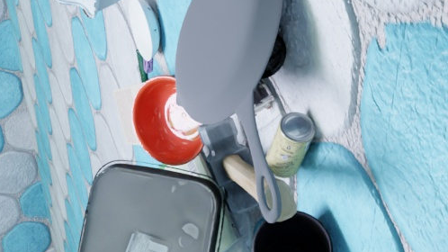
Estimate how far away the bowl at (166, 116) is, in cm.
117.5
